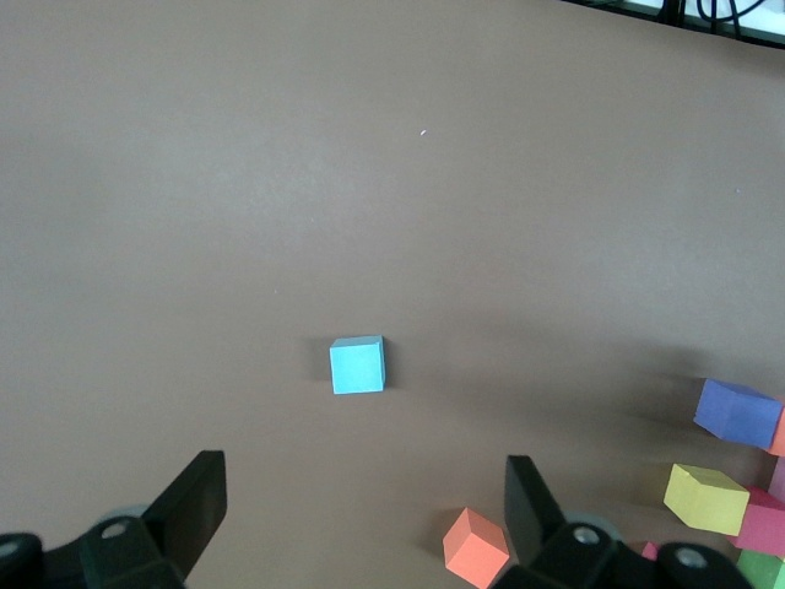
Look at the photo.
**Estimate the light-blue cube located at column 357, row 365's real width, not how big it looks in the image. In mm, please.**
approximately 69 mm

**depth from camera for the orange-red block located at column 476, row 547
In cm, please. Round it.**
approximately 60 cm

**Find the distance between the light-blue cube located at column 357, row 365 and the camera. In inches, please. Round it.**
approximately 23 in

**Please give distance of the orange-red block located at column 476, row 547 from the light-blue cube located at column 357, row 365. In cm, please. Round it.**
approximately 28 cm

